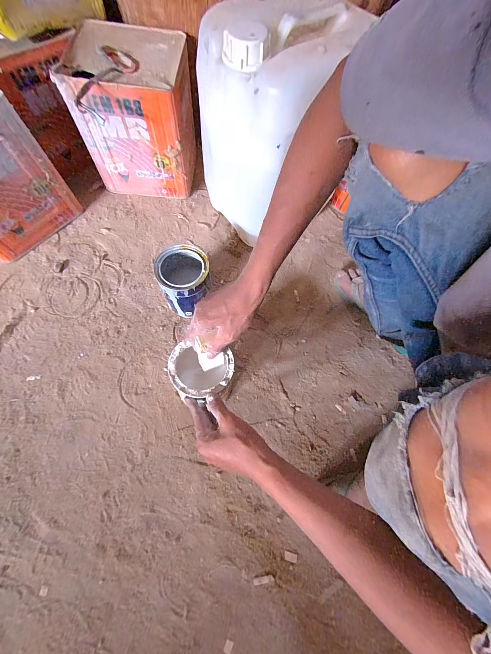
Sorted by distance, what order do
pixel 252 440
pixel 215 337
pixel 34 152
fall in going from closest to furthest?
pixel 252 440, pixel 215 337, pixel 34 152

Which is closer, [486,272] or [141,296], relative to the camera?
[486,272]

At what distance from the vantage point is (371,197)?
273mm

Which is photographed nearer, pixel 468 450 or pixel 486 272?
pixel 468 450

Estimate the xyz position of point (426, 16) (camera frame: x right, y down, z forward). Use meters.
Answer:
(0.125, -0.215, 0.179)

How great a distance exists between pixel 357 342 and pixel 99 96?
761 mm

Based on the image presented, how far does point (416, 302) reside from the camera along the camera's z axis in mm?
332

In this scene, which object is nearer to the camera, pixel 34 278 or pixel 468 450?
pixel 468 450

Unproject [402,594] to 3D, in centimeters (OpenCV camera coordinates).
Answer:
(12.9, 21.9, 21.2)

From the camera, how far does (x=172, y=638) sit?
392 mm

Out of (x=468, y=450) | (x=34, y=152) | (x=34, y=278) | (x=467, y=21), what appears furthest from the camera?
(x=34, y=278)

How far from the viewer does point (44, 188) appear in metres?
0.60

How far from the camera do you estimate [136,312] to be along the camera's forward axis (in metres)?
0.61

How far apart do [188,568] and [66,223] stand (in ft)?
2.67

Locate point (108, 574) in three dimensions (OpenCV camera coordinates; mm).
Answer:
(-220, 398, 415)

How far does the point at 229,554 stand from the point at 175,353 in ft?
1.15

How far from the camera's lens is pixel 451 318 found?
24.2cm

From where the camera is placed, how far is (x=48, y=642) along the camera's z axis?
38.3 centimetres

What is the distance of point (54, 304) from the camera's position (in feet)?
1.99

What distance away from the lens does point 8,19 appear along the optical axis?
0.53 meters

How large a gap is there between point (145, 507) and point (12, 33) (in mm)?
988

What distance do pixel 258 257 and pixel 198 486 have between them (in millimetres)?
415

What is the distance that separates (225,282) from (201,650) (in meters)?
0.66
